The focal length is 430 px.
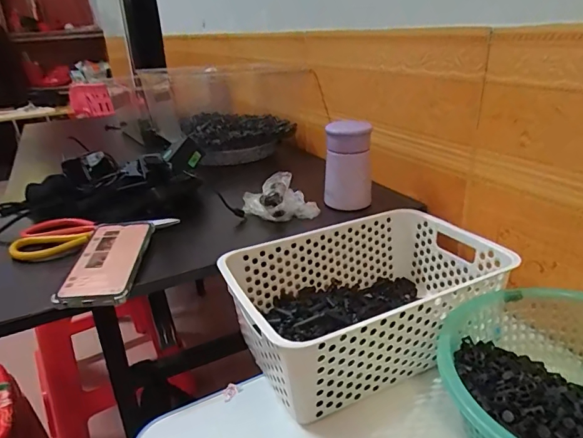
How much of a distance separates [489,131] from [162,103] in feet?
3.732

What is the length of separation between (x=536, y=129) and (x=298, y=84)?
0.646 metres

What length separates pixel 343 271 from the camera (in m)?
0.612

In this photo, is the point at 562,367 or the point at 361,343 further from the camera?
the point at 562,367

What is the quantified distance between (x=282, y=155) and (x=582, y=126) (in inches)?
23.41

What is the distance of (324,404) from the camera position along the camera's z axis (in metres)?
0.416

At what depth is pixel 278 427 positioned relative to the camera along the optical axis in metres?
0.421

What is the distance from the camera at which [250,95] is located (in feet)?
3.953

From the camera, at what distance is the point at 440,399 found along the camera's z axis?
0.448 metres

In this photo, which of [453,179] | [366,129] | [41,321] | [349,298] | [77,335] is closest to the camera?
[41,321]

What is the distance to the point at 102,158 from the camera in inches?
27.71

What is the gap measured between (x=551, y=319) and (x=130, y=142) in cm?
117.6

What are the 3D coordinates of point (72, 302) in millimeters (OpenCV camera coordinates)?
(-232, 88, 453)

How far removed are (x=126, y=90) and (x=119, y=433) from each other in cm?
213.4

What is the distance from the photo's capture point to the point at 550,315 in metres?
0.466

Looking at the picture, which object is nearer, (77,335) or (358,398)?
(358,398)

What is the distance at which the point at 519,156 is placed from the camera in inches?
20.84

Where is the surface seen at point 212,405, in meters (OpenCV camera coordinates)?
(-0.084, 0.198, 0.454)

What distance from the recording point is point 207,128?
925 millimetres

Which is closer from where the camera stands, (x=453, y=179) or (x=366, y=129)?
(x=366, y=129)

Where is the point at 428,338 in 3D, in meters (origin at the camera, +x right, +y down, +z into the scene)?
(0.143, 0.125, 0.447)

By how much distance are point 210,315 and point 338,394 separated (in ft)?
3.949

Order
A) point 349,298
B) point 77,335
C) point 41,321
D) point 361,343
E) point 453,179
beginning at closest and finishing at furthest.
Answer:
point 361,343 < point 41,321 < point 349,298 < point 453,179 < point 77,335
